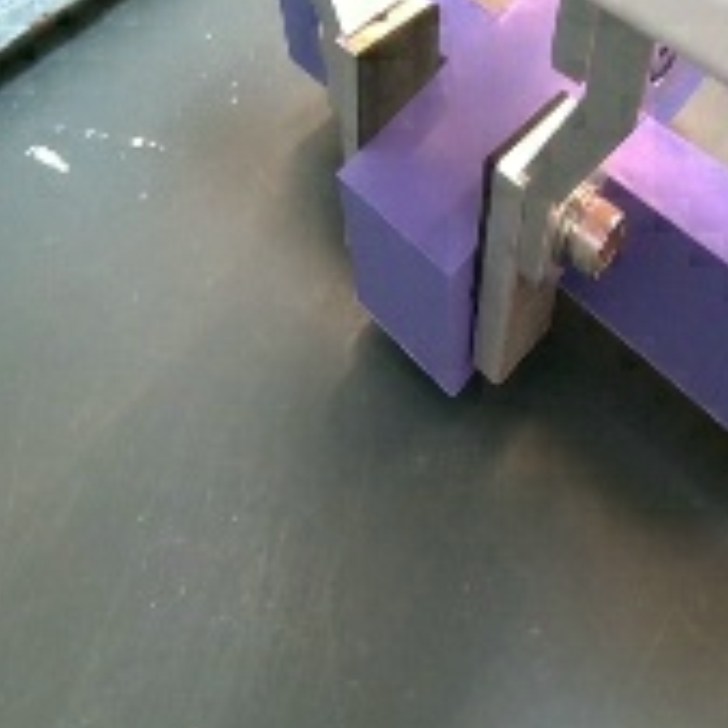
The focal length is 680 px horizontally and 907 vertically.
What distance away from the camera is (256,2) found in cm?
24.4

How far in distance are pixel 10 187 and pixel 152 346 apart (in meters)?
0.07

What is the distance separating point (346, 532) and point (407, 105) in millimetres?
67

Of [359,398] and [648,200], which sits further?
[359,398]

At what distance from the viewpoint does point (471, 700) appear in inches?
4.70

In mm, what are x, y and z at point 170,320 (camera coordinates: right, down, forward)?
(-49, -8, 174)

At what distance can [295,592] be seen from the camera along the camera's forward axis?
0.439 feet

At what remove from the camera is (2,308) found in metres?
0.18

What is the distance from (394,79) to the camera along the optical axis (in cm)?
13.7

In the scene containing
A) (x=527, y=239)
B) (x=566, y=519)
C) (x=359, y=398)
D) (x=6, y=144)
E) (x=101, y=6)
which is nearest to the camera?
(x=527, y=239)

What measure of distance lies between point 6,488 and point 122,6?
6.05 inches

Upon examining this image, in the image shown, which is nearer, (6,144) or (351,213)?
(351,213)

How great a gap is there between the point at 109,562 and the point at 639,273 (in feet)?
0.38

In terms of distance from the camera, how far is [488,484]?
14.1 centimetres

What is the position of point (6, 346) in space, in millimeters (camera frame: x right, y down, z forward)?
(-91, -3, 176)

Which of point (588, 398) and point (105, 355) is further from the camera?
point (105, 355)

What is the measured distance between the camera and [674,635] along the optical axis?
12.1cm

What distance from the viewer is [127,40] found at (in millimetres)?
241

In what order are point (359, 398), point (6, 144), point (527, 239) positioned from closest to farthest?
point (527, 239) → point (359, 398) → point (6, 144)

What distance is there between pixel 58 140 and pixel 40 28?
0.139ft

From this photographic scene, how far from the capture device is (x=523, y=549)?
13.2 centimetres

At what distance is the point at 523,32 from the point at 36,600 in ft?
0.45

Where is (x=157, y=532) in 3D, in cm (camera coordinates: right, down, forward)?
(-4.4, 2.7, 14.4)
